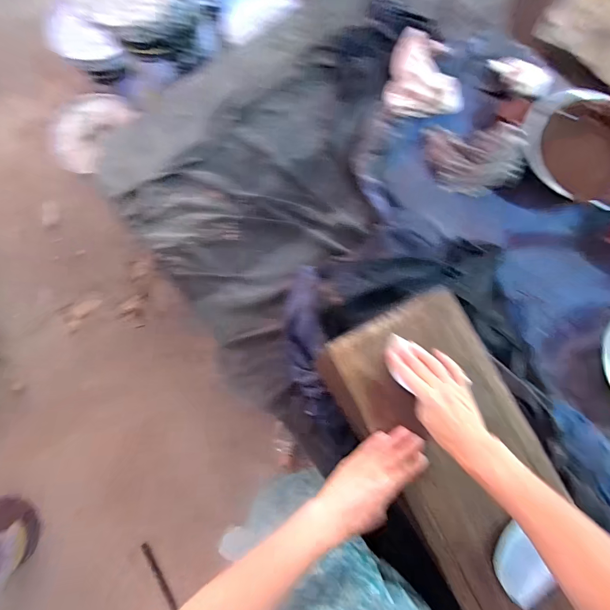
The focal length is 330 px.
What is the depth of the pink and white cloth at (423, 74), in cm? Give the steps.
Endpoints: (414, 28), (414, 117)
Real span ≈ 20.2 cm
Span in pixels = 117 − 28 = 89 px
Depth = focal length × real span ÷ span in pixels = 330 × 20.2 ÷ 89 = 74.9 cm
